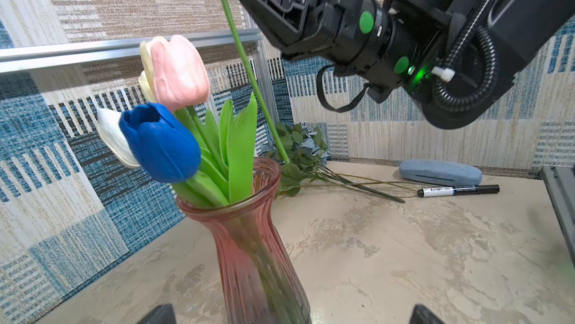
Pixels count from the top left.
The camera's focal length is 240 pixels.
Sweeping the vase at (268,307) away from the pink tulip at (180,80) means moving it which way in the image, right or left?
right
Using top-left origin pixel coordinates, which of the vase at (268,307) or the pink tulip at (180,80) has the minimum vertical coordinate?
the pink tulip
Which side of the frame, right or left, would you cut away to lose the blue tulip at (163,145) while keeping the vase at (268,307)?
left
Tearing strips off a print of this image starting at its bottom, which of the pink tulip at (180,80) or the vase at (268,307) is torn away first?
the vase
